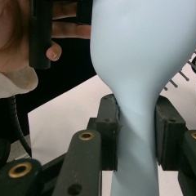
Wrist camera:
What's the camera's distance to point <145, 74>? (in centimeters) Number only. 8.7
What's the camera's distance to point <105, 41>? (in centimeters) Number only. 9.2
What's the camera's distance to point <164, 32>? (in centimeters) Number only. 8.0
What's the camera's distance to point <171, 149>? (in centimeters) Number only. 7.6
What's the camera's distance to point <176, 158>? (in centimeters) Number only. 7.6
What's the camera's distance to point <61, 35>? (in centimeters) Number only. 26.1
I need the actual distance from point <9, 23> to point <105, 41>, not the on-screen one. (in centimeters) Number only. 15.6
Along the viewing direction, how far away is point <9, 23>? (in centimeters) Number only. 20.2
